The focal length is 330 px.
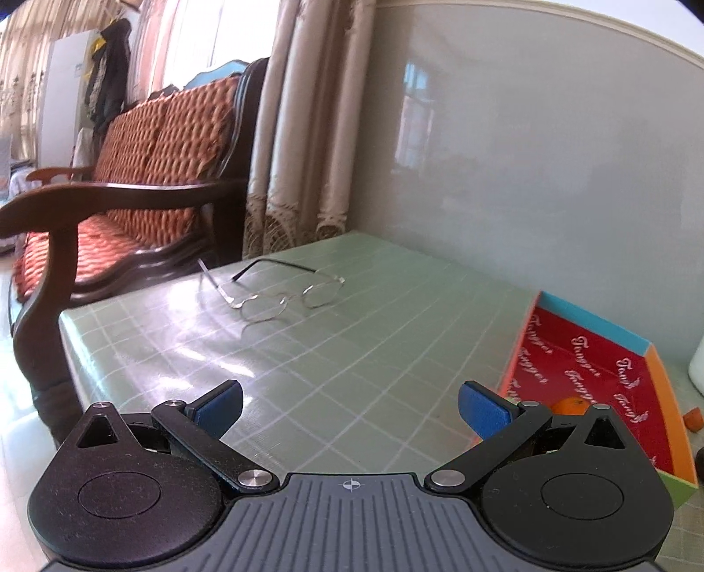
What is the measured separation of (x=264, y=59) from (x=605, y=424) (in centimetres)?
81.8

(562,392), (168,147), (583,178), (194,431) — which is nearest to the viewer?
(194,431)

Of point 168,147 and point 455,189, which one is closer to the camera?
point 455,189

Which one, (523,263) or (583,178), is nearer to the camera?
(583,178)

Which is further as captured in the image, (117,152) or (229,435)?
(117,152)

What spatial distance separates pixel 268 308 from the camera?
0.317m

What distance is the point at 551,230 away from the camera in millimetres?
462

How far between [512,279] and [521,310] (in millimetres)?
127

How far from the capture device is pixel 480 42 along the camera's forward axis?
0.417m

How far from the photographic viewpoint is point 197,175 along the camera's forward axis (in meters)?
0.676

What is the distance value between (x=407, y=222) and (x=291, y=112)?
306mm

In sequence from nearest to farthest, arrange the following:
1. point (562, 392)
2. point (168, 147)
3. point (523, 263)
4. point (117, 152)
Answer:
1. point (562, 392)
2. point (523, 263)
3. point (168, 147)
4. point (117, 152)

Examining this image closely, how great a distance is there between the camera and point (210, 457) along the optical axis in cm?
6.6

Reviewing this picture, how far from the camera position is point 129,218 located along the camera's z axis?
951mm

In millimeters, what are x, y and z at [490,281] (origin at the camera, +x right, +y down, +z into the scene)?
(226, -37, 501)

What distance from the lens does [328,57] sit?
508 millimetres

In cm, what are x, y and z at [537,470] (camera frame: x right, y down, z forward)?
(4.1, 3.7, 5.8)

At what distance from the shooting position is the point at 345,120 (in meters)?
0.553

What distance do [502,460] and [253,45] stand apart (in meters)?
1.213

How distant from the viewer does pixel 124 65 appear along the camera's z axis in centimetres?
114.4

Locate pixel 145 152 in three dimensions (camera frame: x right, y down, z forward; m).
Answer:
(-0.724, -0.535, 0.898)

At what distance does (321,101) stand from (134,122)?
103.6 cm

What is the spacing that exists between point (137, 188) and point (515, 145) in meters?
0.652
